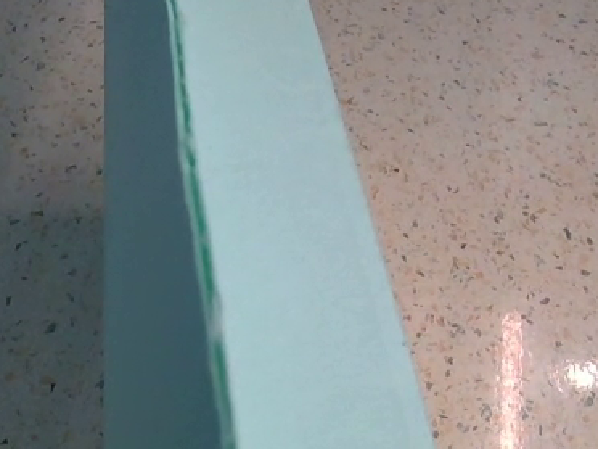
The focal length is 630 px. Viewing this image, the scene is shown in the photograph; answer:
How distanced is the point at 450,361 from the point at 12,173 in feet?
0.57

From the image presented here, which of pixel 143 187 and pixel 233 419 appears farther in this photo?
pixel 143 187

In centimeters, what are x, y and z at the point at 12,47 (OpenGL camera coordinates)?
(-11.9, 7.3, -26.0)

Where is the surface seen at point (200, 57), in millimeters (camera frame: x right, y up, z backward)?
(-17, 29, -111)

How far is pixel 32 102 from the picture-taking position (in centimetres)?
24.7

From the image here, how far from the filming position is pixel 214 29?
118 millimetres

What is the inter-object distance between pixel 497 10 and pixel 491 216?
0.391ft

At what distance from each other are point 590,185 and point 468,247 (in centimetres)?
6.6

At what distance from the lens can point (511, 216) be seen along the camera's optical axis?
25.2cm

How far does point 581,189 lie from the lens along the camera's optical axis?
26.5 centimetres

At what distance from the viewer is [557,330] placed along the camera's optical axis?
229 millimetres

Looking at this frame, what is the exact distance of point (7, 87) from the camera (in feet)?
0.82

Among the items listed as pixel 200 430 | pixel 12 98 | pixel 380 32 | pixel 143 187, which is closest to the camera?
pixel 200 430

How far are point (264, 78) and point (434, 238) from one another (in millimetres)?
146

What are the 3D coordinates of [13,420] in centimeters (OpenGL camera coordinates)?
(-8.8, -6.0, -18.5)

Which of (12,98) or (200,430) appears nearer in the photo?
(200,430)

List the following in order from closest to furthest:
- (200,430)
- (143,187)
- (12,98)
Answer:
(200,430) < (143,187) < (12,98)

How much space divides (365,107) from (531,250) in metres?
0.09

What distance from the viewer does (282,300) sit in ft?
0.27

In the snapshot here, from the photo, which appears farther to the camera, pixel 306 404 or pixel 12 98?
pixel 12 98

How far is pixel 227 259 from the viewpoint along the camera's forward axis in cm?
8.4

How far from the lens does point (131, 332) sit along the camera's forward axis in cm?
7.9

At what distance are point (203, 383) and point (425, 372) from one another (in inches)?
6.21
